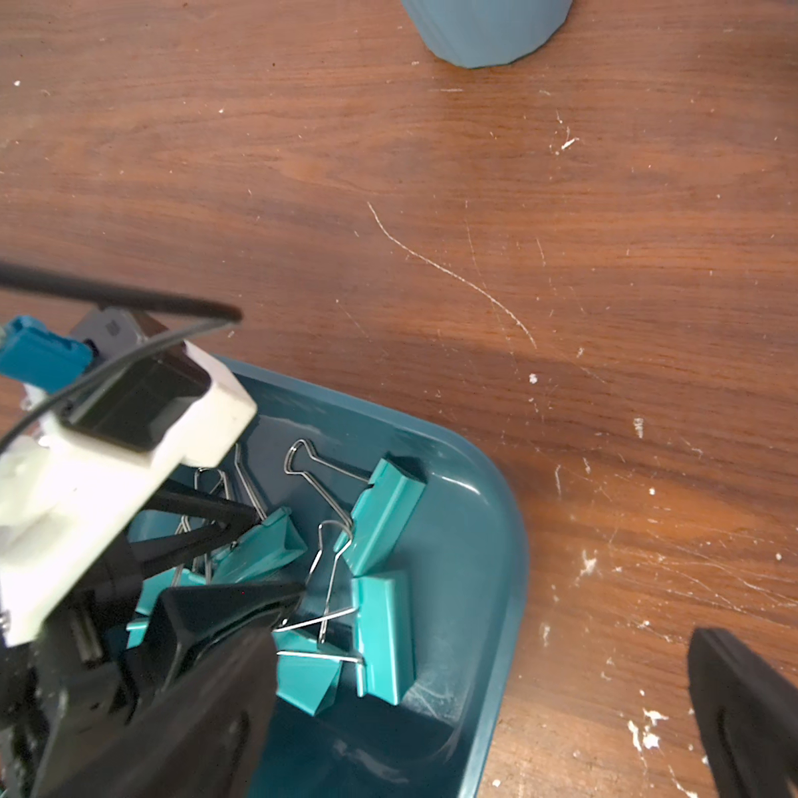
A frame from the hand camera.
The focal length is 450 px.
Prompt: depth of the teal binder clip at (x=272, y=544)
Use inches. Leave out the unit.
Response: 9.5

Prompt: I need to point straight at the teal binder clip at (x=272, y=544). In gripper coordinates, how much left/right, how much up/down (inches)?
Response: left by 4.1, down by 3.3

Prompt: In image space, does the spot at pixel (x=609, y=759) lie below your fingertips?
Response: yes

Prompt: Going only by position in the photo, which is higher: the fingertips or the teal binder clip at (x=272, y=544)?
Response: the teal binder clip at (x=272, y=544)

